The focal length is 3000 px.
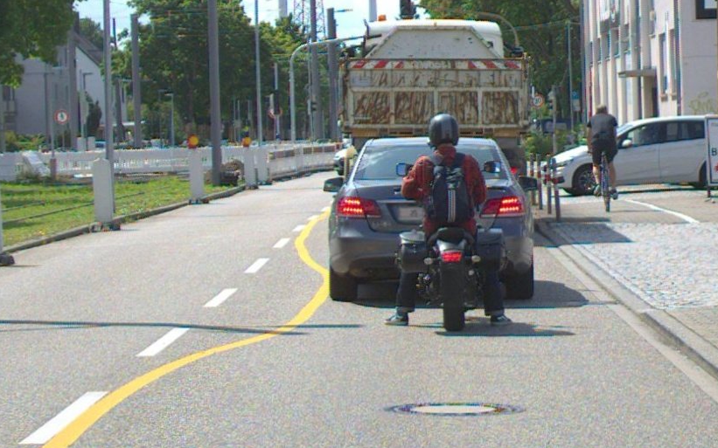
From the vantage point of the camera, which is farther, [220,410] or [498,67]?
[498,67]

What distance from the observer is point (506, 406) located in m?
16.5

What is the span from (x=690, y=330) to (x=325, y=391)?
17.5 feet

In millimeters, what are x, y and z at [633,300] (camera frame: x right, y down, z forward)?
(2466, 688, 26918)

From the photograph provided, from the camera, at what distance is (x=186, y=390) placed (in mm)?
17667

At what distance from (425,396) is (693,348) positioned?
13.8 feet

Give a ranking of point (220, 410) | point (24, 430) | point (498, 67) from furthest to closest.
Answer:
point (498, 67), point (220, 410), point (24, 430)

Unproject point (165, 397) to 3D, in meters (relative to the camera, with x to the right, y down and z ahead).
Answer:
(-1.09, 0.98, 17.06)

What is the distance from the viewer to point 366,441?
1469cm

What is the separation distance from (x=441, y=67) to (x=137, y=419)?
24179 millimetres

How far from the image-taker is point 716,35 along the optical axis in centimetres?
6743

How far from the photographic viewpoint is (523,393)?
56.9 feet

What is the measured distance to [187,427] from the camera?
15.3m

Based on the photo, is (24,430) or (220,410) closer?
(24,430)

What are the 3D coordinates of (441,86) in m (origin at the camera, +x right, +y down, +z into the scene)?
(1.09, -1.81, 39.66)

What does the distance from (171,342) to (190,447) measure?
7.54m

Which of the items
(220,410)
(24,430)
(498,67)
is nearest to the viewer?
(24,430)

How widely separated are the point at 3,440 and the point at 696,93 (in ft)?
190

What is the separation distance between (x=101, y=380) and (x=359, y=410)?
9.13 feet

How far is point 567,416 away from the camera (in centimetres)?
1593

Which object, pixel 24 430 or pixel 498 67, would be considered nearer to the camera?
pixel 24 430

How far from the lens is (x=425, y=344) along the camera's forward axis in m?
21.5

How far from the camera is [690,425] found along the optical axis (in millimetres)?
15327
